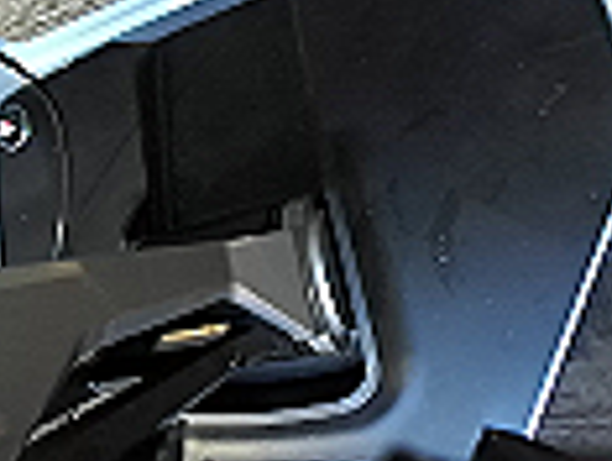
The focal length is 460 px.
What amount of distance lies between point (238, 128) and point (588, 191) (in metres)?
0.314

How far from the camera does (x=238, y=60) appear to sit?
498 mm

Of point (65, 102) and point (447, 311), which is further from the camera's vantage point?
point (65, 102)

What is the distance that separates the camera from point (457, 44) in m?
0.397

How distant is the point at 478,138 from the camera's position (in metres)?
0.385

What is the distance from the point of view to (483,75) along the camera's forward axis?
38.9cm

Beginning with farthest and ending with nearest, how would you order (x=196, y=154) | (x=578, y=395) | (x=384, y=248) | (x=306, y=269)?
(x=578, y=395)
(x=196, y=154)
(x=384, y=248)
(x=306, y=269)

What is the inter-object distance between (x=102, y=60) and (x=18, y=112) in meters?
0.126

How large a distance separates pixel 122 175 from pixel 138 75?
4.56 inches

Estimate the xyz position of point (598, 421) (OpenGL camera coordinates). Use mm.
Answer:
(381, -251, -642)

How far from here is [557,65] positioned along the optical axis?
0.375 metres

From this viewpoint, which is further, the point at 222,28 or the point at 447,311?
the point at 222,28

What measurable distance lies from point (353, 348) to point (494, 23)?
292 millimetres

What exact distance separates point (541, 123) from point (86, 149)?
17.67 inches

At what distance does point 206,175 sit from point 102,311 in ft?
1.138

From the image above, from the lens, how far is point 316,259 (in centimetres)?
32.3

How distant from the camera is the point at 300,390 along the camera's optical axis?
0.407 m

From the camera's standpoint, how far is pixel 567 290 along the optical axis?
357 millimetres

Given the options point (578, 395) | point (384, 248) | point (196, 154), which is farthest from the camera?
point (578, 395)

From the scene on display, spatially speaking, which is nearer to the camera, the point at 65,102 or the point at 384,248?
the point at 384,248

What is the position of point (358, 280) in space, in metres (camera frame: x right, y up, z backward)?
(0.040, -0.039, -0.367)

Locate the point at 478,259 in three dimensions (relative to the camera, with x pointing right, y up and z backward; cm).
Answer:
(13.4, -2.3, -37.5)

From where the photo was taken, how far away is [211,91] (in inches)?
19.68
